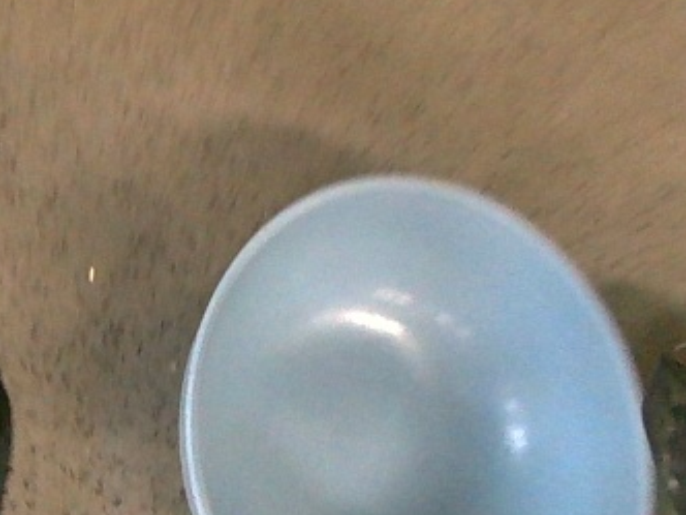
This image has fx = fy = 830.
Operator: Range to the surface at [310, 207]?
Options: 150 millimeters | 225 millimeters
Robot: 225 millimeters
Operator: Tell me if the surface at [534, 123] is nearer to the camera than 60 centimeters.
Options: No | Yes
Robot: Yes
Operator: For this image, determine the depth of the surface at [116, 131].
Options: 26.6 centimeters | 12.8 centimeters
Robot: 26.6 centimeters
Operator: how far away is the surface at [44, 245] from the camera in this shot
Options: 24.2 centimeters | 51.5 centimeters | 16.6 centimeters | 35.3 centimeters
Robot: 24.2 centimeters
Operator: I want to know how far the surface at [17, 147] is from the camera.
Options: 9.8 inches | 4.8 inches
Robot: 9.8 inches
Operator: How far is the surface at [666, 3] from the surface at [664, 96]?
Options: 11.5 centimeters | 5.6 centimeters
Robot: 5.6 centimeters
